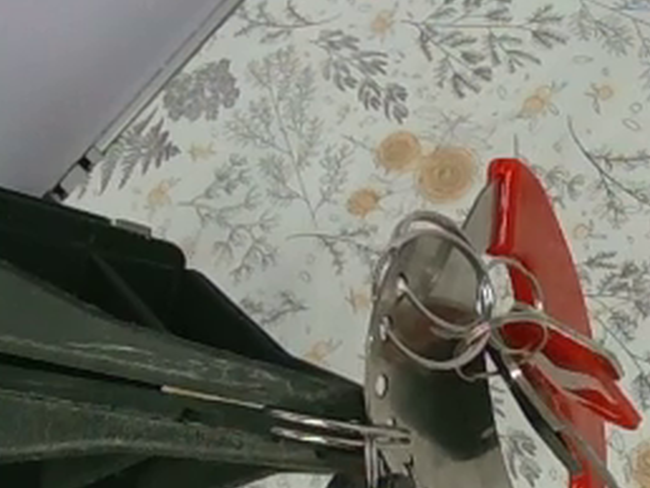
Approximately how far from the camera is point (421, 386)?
16.6 cm

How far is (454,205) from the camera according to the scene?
1.930ft

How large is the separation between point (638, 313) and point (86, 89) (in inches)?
18.97

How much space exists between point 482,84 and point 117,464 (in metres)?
0.48

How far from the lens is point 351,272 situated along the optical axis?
60.1cm

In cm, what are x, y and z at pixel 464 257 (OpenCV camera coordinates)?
(2.4, 0.3, 17.2)

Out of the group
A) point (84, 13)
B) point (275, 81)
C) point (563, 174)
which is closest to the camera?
point (563, 174)

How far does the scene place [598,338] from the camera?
50.8 cm

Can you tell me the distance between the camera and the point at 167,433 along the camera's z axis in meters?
0.16

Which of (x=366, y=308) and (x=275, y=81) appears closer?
(x=366, y=308)

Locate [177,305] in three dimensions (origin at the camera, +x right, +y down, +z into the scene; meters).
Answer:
(-0.031, 0.014, 0.215)

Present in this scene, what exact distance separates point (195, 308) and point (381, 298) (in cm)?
6.1

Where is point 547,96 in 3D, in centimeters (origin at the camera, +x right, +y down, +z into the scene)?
(13.2, -8.6, 59.2)

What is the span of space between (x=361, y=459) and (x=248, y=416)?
0.02 m

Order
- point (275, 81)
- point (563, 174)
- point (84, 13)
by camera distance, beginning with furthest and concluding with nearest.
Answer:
point (84, 13) → point (275, 81) → point (563, 174)

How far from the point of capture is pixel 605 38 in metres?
0.59

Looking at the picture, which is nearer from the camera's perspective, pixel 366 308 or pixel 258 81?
pixel 366 308

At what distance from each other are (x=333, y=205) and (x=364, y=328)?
0.301 ft

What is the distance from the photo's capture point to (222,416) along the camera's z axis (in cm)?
15.9

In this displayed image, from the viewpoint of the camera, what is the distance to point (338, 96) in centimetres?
66.9

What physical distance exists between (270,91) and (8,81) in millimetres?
205

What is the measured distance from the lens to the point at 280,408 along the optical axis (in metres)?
0.16
